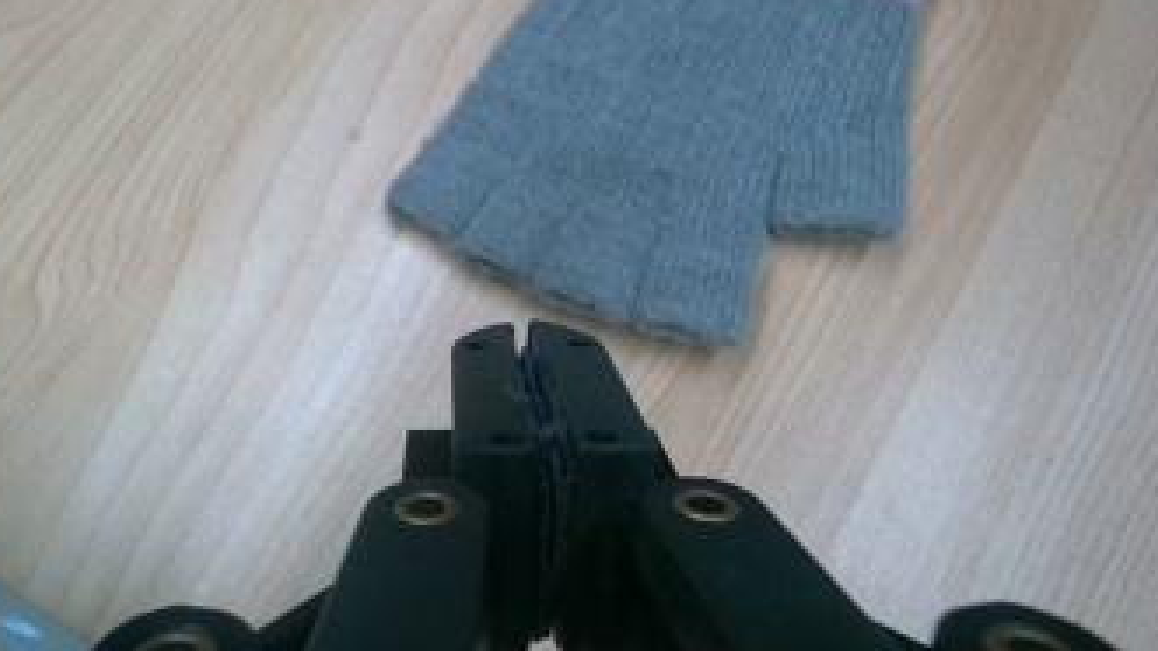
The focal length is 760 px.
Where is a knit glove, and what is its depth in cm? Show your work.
Pixel: (673, 127)
Edges: (411, 162), (904, 162)
Apparent size = 904 − 411 = 493 px
Real size ≈ 12.4 cm
Distance from the camera = focal length × real size ÷ apparent size = 760 × 12.4 ÷ 493 = 19.1 cm
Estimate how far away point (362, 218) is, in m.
0.196
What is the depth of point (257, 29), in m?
0.220
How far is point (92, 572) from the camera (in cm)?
17.3
